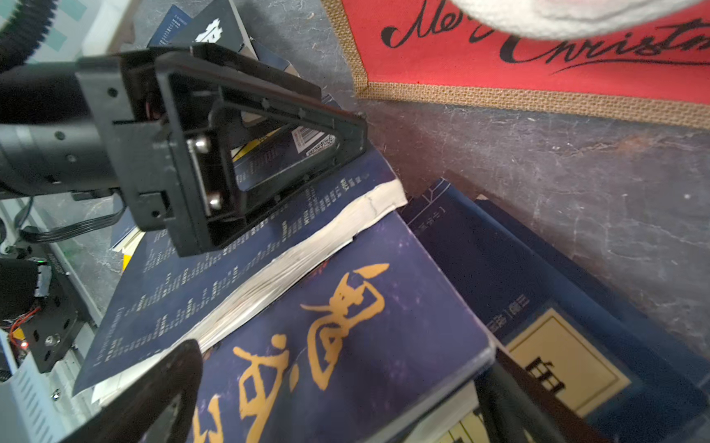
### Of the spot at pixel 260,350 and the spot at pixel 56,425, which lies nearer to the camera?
The spot at pixel 260,350

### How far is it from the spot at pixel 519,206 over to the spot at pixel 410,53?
12.3 cm

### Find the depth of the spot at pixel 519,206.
18.5 cm

